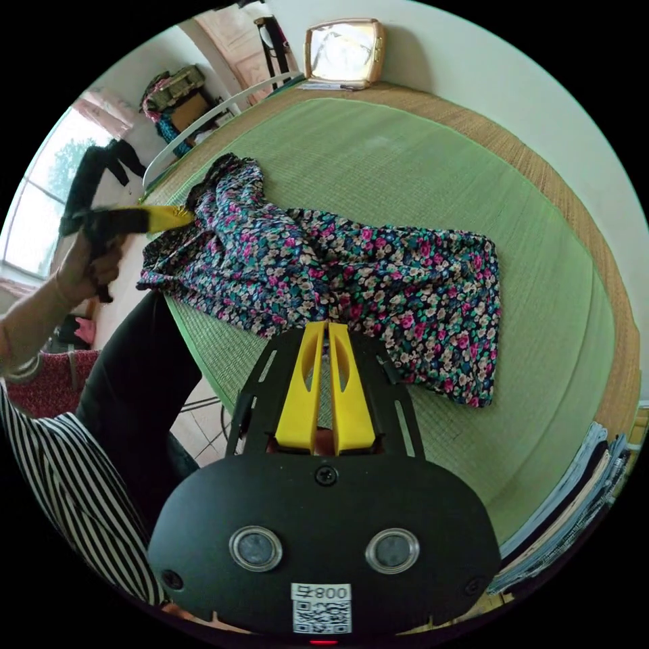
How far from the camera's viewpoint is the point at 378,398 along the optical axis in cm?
7.3

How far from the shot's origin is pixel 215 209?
25.3cm

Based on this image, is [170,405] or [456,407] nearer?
[456,407]

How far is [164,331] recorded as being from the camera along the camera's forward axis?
0.841 feet

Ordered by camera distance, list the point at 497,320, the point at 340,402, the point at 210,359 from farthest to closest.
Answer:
the point at 210,359
the point at 497,320
the point at 340,402

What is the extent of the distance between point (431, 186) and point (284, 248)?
0.798 ft

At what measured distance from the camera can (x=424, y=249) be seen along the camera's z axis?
18.7cm

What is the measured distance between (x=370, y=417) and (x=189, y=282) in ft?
0.99

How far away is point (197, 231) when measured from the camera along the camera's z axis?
263 millimetres

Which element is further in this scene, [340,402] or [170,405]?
[170,405]

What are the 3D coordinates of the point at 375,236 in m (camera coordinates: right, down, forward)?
(0.056, -0.108, 0.194)

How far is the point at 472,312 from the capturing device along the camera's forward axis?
171 mm

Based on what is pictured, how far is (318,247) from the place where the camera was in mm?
210

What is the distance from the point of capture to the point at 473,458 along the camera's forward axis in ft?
0.51

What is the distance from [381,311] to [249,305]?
0.15 metres

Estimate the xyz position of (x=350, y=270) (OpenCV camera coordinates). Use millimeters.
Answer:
(26, -66, 193)

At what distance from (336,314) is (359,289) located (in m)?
0.04

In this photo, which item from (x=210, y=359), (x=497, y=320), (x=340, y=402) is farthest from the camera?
(x=210, y=359)

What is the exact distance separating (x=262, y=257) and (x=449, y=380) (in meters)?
0.25

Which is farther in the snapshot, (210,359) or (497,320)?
(210,359)

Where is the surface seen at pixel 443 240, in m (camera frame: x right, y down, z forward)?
(0.132, -0.104, 0.176)

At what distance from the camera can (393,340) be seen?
7.16 inches

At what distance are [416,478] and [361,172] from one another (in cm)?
35.3
